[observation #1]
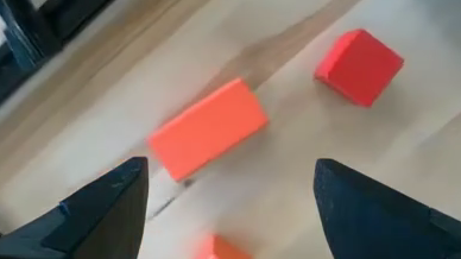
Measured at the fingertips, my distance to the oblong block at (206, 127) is 9.2 cm.
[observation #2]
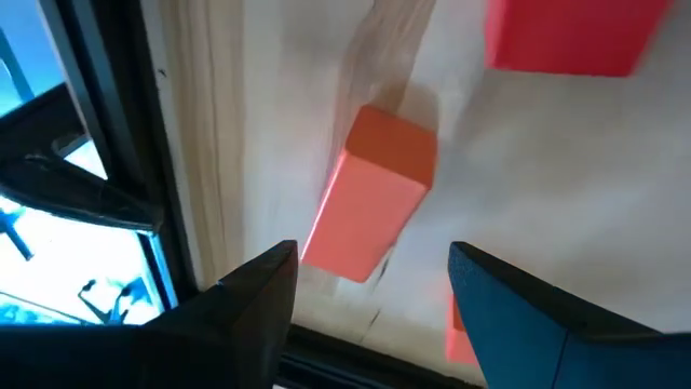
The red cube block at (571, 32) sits 7.4 cm from the gripper's fingertips.
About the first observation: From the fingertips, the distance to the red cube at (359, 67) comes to 11.7 cm.
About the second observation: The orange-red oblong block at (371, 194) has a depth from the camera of 10.7 cm.
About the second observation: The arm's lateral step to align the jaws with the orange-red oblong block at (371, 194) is 0.3 cm to the left.
